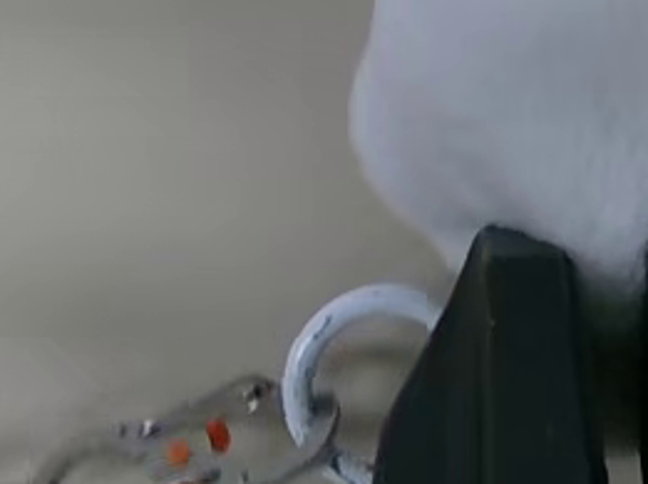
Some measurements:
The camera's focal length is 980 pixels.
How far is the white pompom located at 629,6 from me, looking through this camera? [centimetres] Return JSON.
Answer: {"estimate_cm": 7.6}
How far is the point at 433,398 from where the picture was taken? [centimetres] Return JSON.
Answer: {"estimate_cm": 6.9}
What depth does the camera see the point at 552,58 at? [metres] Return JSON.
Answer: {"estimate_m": 0.078}
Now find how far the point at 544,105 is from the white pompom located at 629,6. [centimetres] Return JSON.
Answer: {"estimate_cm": 1.1}
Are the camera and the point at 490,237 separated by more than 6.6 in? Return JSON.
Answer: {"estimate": false}
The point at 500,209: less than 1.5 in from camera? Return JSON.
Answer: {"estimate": false}
